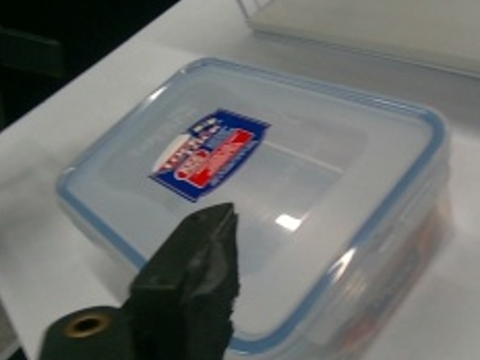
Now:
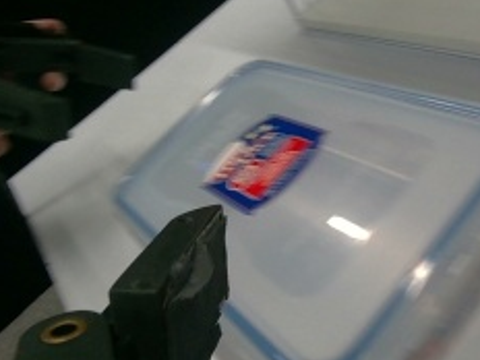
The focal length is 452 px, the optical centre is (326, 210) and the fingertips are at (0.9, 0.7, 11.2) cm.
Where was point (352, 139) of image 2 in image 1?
[291, 134]
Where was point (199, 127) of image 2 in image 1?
[147, 120]
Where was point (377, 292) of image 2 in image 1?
[311, 272]
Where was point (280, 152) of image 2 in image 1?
[225, 143]
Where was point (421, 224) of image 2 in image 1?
[352, 210]
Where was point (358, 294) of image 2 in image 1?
[294, 274]
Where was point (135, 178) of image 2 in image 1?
[80, 170]
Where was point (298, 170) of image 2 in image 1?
[241, 161]
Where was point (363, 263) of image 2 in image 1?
[297, 247]
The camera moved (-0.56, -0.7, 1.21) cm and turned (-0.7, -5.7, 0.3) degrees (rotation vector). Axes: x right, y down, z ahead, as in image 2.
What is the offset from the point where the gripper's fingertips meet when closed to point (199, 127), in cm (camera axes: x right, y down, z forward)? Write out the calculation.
In image 1: (147, 120)
Lens distortion: small
With the camera's turn undone = (147, 120) rotated by (0.7, 5.7, -0.3) degrees = (196, 118)
Shift in y = 118 - 127 = -9 px, too small to triangulate
Estimated depth ≈ 24.9 cm
Right of the camera = (x - centre x) · depth / focal length = (199 - 326) · 24.9 / 452 = -7.0 cm
Down from the camera = (y - centre y) · depth / focal length = (127 - 210) · 24.9 / 452 = -4.6 cm
Offset = (right, down, depth) - fingertips = (-7.0, -4.6, 24.9) - (0.9, 0.7, 11.2) = (-7.9, -5.3, 13.7) cm
If I closed now, would that point be between the fingertips? no
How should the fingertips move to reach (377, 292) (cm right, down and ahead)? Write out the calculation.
In image 1: (311, 272)
Lens distortion: small
With the camera's turn undone = (311, 272) rotated by (0.7, 5.7, -0.3) degrees = (356, 266)
Shift in y = 266 - 292 = -26 px
Pixels from centre = 266 - 210 = 56 px
Depth = (focal length · move down - pixels from centre · move ahead) / shift = (452 · (-0.7) - 56 · 1.21) / (-26) = (-316.4 - 67.76) / (-26) = -384.16 / (-26) = 14.8 cm
Right of the camera = (x - centre x) · depth / focal length = (377 - 326) · 14.8 / 452 = 1.7 cm
Down from the camera = (y - centre y) · depth / focal length = (292 - 210) · 14.8 / 452 = 2.7 cm
Offset = (right, down, depth) - fingertips = (1.7, 2.7, 14.8) - (0.9, 0.7, 11.2) = (0.8, 2.0, 3.6) cm
If I closed now, would that point be between the fingertips? no
